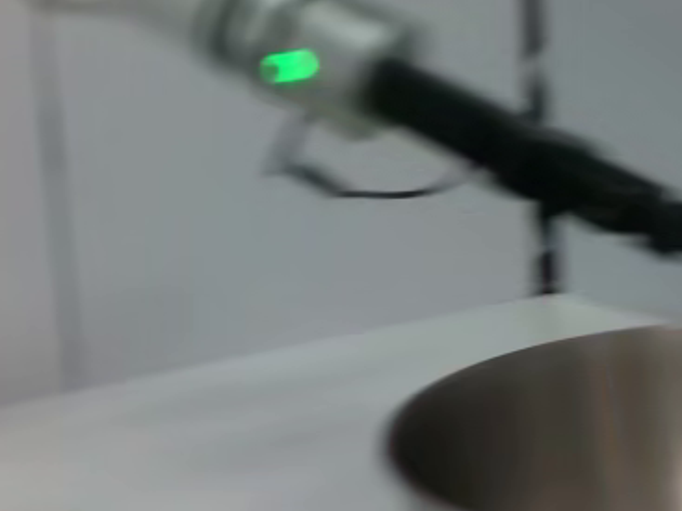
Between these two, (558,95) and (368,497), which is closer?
(368,497)

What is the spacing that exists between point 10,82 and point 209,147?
15.3 centimetres

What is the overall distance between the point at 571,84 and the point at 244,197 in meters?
0.275

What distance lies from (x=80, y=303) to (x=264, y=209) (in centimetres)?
15.9

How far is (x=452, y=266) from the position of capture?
98.1 centimetres

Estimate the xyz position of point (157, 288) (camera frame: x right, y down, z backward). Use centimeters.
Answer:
(-14.0, 2.5, -86.7)

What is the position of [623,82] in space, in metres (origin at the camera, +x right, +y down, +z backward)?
(0.211, -0.129, -0.831)

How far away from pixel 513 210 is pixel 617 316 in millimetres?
157

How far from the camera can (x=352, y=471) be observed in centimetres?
61.2

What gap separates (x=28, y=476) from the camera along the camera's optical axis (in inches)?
26.28

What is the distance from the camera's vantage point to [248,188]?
889 mm

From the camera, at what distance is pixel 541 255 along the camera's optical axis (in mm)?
974

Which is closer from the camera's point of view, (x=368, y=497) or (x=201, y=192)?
(x=368, y=497)

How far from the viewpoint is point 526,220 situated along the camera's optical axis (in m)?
0.997

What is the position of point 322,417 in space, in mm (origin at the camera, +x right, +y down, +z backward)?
(-12, 103, -724)

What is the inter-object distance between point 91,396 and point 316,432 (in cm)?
23.0

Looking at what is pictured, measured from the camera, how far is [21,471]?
2.237ft

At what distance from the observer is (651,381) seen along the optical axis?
1.446 feet

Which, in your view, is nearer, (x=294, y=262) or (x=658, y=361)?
(x=658, y=361)

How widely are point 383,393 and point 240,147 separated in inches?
9.49

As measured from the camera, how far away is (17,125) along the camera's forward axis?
80.7cm
